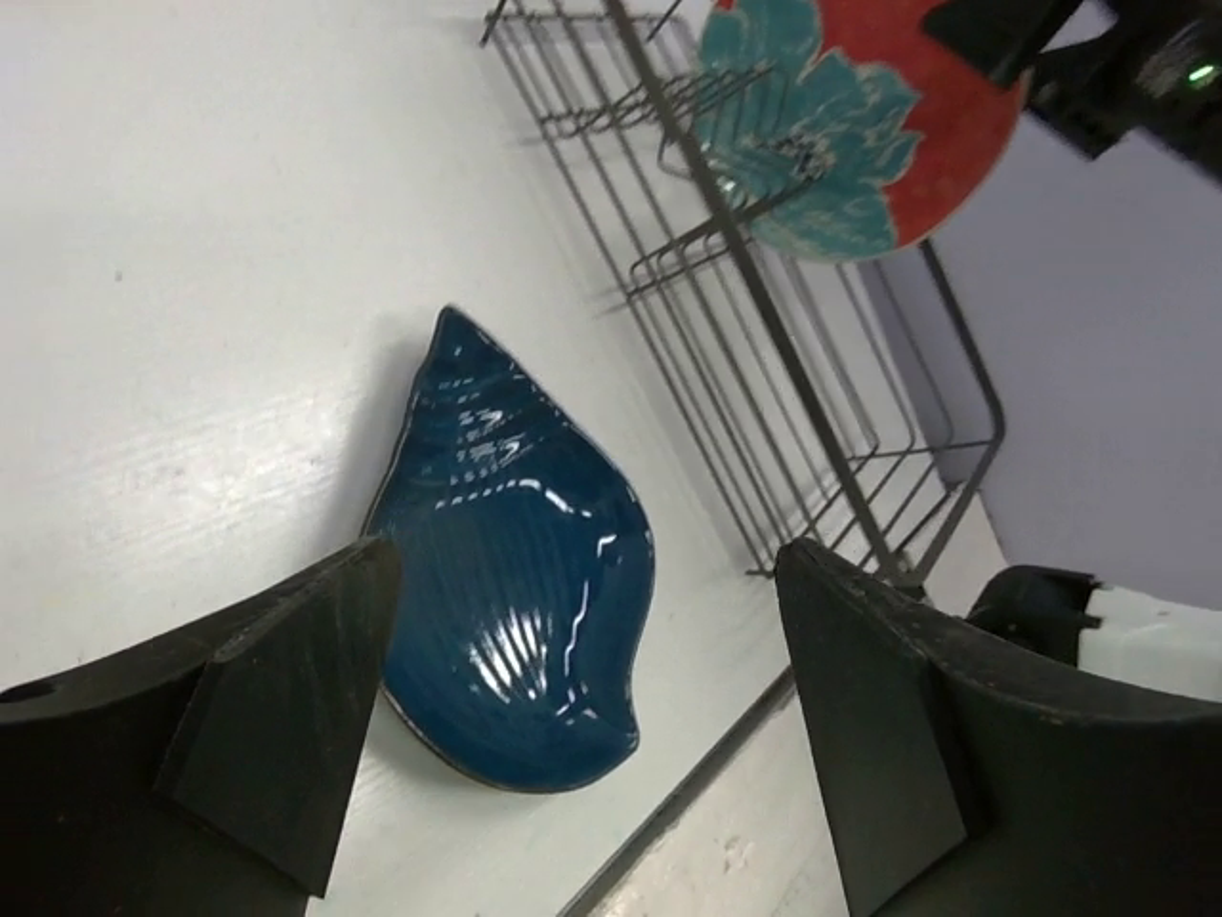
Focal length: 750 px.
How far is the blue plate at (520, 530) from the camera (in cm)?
32.6
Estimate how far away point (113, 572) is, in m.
0.245
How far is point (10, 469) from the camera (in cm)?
23.3
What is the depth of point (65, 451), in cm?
24.4
